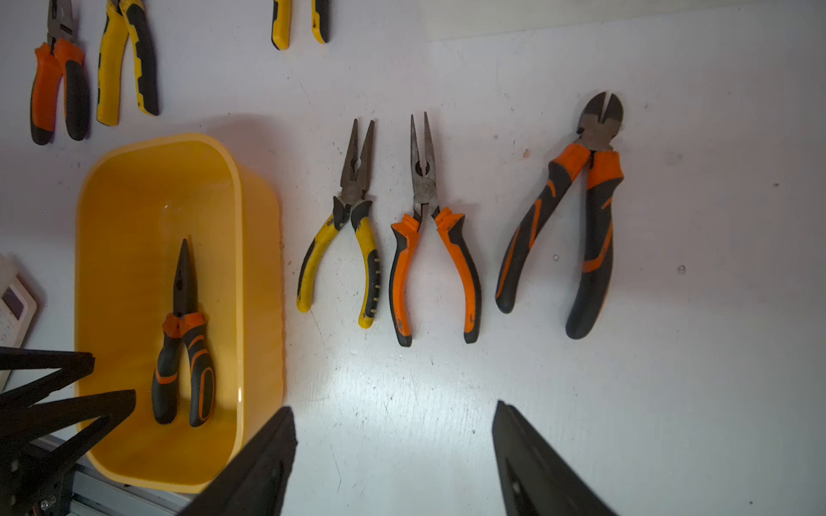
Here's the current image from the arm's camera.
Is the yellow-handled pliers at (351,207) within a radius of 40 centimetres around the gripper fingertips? Yes
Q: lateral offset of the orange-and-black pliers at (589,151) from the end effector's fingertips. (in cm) 12.8 centimetres to the right
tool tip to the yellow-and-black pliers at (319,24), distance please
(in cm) 30.5 centimetres
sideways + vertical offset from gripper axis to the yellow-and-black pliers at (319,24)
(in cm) 7.6 centimetres to the left / 14.7 centimetres up
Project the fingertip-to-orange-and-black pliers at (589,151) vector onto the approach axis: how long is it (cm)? 14.9 centimetres
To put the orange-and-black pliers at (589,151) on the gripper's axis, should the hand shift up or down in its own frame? Up
